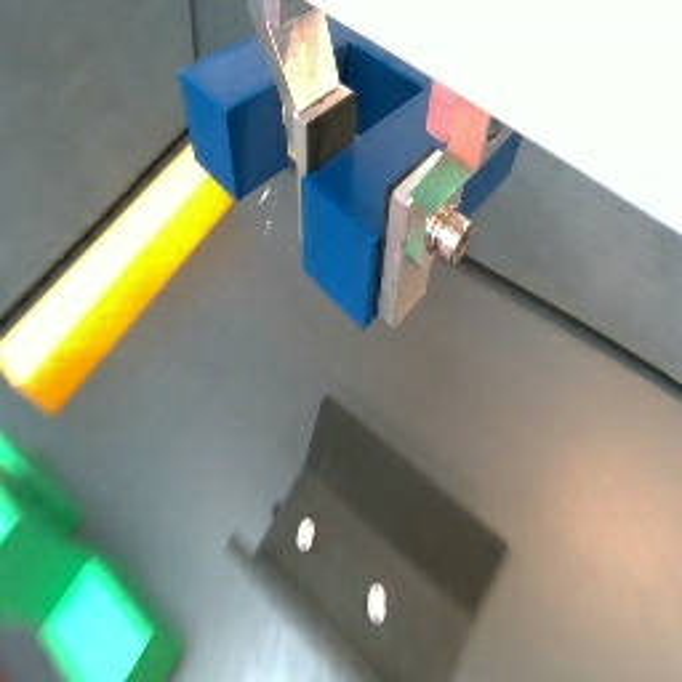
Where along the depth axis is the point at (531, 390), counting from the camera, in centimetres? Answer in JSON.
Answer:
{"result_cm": 29}
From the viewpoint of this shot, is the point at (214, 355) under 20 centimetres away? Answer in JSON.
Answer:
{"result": false}
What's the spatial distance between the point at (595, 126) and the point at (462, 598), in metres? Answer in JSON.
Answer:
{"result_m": 0.21}
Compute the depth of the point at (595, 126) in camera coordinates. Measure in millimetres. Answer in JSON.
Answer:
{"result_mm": 63}
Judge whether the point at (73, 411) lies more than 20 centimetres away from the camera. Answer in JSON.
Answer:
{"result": true}
